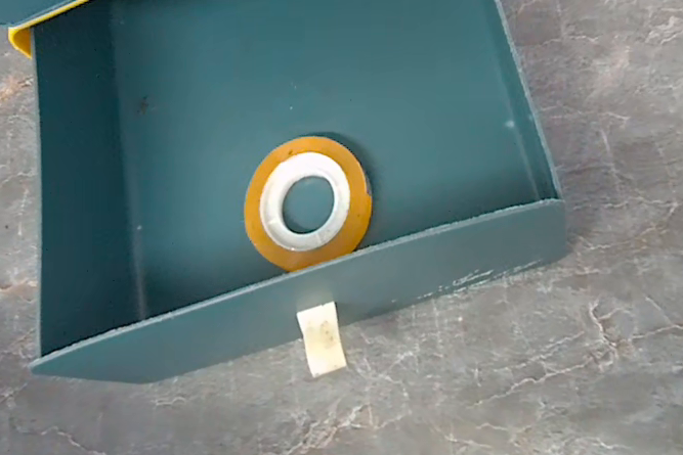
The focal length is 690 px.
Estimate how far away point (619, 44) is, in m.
0.29
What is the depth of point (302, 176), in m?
0.29
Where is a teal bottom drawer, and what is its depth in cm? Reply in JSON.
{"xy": [332, 26], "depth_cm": 31.9}
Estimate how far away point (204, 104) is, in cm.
32.3
